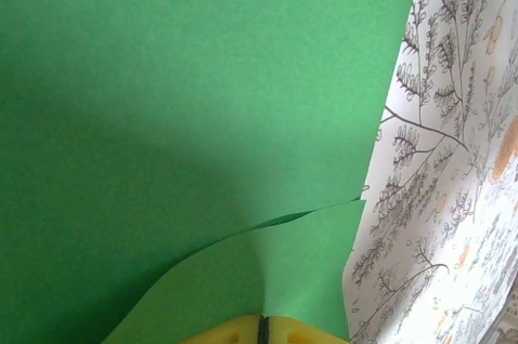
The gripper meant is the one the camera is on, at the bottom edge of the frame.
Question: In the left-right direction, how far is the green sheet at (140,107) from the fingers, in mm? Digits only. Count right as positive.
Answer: -17

